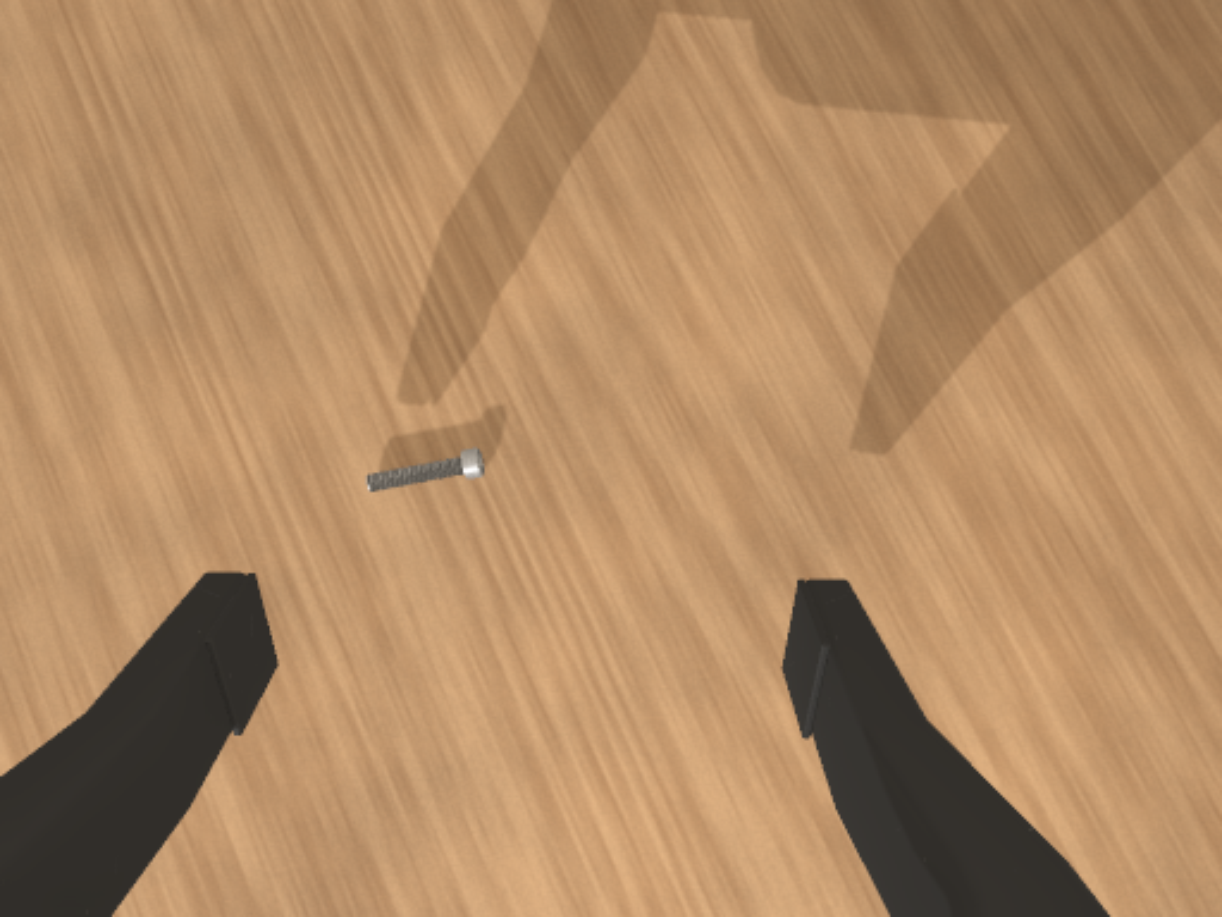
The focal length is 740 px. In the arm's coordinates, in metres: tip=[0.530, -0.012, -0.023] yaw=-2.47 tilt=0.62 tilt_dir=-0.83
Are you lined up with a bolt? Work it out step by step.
Bolt: at (430, 471)
Going straight down, the gripper lands at: (549, 608)
Offset right in the picture ≈ -0.025 m
Offset up in the picture ≈ 0.028 m
Picture right, in the arm's axes = (cos(yaw), sin(yaw)) = (cos(-2.47), sin(-2.47)) = (-0.783, -0.622)
Picture up, in the arm's axes = (-sin(yaw), cos(yaw)) = (0.622, -0.783)
Move = offset right · picture right + offset up · picture up = -0.025 · (-0.783, -0.622) + 0.028 · (0.622, -0.783) = (0.037, -0.006) m
Goal = tip + move = (0.530, -0.012) + (0.037, -0.006) = (0.567, -0.018) m
Length of the move = √(0.037² + (-0.006)²) = 0.037 m
Lined up (within 0.02 m)? 0.037 ≥ 0.02, so no
